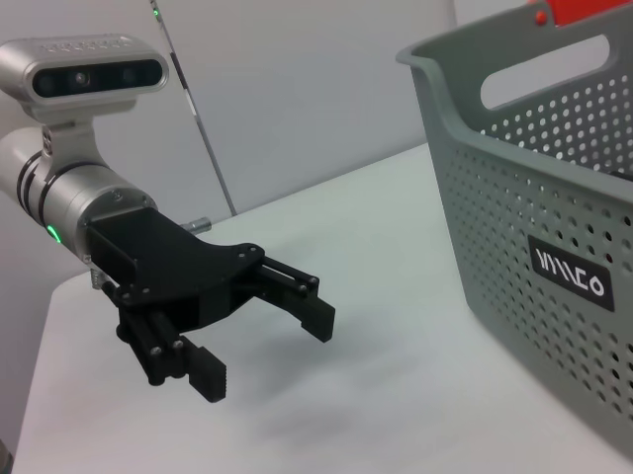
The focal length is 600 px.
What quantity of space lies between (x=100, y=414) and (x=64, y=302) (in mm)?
254

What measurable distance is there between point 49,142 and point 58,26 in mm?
331

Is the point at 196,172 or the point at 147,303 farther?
the point at 196,172

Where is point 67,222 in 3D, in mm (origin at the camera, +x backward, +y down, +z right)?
(-373, -11, -158)

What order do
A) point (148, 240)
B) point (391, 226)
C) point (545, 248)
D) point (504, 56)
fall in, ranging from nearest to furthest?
point (545, 248)
point (148, 240)
point (504, 56)
point (391, 226)

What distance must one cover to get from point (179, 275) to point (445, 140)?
170 millimetres

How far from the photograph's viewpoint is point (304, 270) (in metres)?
0.575

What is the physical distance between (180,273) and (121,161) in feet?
1.415

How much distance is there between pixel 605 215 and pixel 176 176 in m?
0.579

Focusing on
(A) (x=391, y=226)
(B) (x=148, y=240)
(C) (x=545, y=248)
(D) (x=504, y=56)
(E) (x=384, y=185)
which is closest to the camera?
(C) (x=545, y=248)

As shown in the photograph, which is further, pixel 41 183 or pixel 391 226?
pixel 391 226

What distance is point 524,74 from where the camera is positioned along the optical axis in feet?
2.337

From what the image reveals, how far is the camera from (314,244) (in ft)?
2.036

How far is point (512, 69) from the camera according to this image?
2.398 ft

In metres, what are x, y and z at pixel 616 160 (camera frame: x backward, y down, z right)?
(-0.472, -0.063, 0.229)

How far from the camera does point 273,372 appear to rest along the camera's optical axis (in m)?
0.442

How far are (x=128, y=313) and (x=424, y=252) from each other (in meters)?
0.302

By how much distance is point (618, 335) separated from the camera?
0.259 m

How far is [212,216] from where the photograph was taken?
76.5cm

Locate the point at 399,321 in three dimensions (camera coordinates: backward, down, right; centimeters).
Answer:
(-45.3, 6.1, 5.8)

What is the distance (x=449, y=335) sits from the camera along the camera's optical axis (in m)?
0.420

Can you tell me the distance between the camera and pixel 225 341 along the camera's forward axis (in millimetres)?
500
